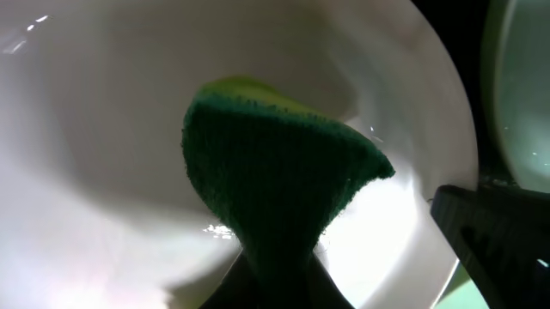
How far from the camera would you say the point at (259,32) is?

Close to 86 mm.

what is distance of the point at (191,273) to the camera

About 110 mm.

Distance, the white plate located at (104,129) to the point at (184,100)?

roughly 26 mm

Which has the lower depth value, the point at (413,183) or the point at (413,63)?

The point at (413,63), I think.

